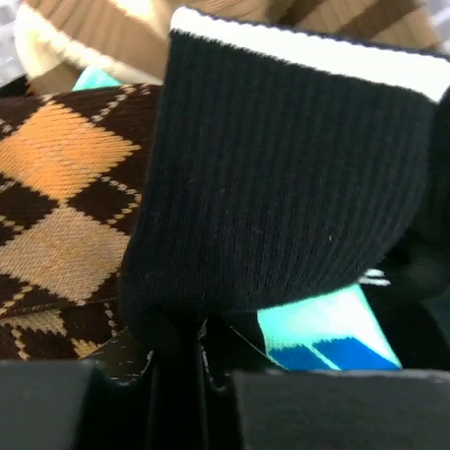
Which way should I slide the picture under the crop box to centre the turquoise-and-blue sock located at (318, 330), right or left? Return JSON.
Answer: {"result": "left"}
Does a tool sliding straight from the black sock located at (289, 167) to the brown argyle sock located at (13, 197) move toward the image's left edge? Return JSON.
Answer: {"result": "yes"}
Horizontally in the camera view, the space between the brown argyle sock located at (13, 197) and the turquoise-and-blue sock located at (318, 330) lies on which side of the turquoise-and-blue sock located at (318, 330), right or left? Return JSON.
Answer: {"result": "left"}
Of the black sock located at (289, 167) and the brown argyle sock located at (13, 197), is the brown argyle sock located at (13, 197) the one that isn't nearer the camera? Return JSON.
Answer: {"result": "yes"}
Which of the brown argyle sock located at (13, 197) or the black sock located at (289, 167) could a straight wire from the camera reach using the shorter length? Return JSON.
Answer: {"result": "the black sock"}
